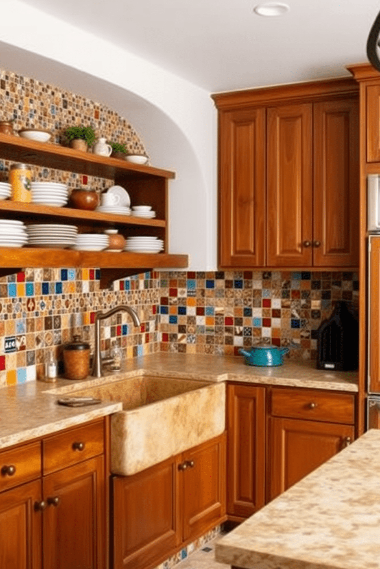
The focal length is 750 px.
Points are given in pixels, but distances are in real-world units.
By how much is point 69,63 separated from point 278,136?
4.52 feet

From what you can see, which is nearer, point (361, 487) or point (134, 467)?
point (361, 487)

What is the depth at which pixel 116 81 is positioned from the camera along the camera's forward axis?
11.3ft

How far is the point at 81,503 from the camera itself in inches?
113

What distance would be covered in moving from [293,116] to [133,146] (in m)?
0.89

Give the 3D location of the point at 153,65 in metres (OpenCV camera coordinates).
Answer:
(-0.18, -1.09, 3.70)

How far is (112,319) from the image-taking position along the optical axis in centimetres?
412

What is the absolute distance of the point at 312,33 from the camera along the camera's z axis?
3177 mm

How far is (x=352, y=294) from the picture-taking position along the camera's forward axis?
412 cm

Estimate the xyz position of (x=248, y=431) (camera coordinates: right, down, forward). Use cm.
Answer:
(30, 76, 384)

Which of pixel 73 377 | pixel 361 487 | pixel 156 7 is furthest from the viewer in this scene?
pixel 73 377

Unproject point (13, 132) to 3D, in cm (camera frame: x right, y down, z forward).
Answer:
(-71, -61, 301)

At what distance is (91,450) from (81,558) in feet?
1.34

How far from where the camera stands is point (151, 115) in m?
3.92

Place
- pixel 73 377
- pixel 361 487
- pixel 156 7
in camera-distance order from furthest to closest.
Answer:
pixel 73 377 → pixel 156 7 → pixel 361 487

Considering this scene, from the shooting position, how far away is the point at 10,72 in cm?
329

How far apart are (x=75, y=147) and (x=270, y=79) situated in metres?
1.18

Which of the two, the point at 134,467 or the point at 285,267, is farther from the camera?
the point at 285,267

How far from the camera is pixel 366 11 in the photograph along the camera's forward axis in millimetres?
2925

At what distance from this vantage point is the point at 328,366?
3.91 metres

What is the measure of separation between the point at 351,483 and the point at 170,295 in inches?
112

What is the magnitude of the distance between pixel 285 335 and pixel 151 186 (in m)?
1.15

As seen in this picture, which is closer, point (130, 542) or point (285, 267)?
point (130, 542)
